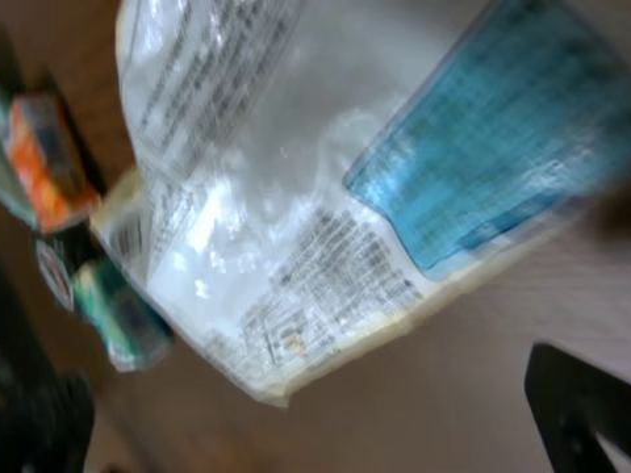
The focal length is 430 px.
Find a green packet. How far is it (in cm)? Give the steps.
Position in the image: (134, 333)
Endpoints: (79, 271), (154, 362)
Apparent size = √((154 - 79)² + (362 - 271)²) = 118 px
True size ≈ 7.9 cm
Depth = focal length × true size / apparent size = 430 × 7.9 / 118 = 28.8 cm
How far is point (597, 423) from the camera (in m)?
0.073
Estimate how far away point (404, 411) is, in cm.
17.8
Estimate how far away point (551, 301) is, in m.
0.122
